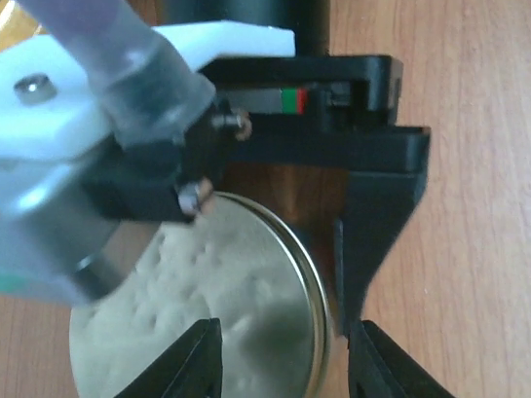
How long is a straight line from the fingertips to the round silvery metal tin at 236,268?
0.025 meters, roughly.
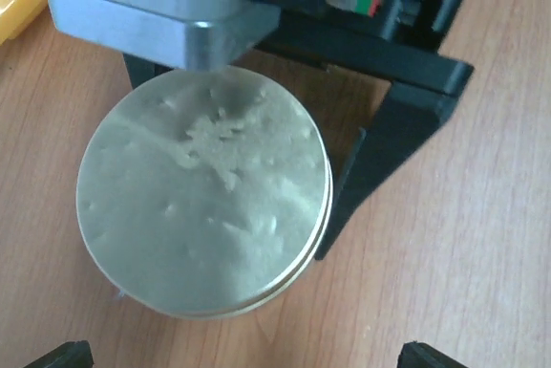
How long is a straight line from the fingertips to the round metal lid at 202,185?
0.055 meters, roughly.
